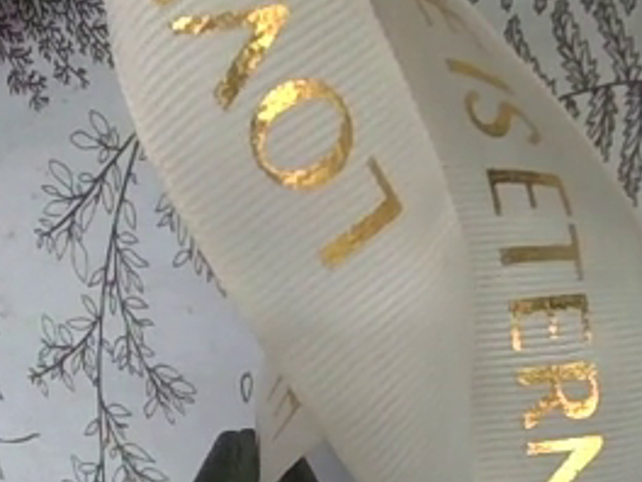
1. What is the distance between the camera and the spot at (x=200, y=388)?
Roughly 0.166 metres
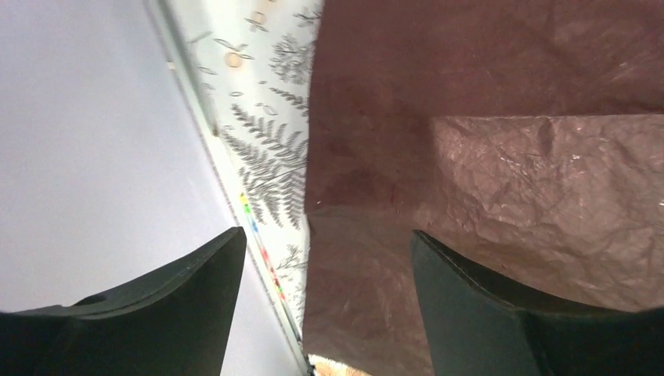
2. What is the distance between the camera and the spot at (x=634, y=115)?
Roughly 0.146 metres
